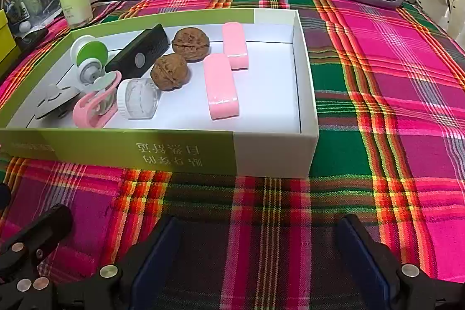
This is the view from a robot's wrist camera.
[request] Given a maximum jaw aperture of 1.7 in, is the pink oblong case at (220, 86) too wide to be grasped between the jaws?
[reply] no
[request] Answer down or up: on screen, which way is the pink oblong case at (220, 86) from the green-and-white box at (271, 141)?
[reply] up
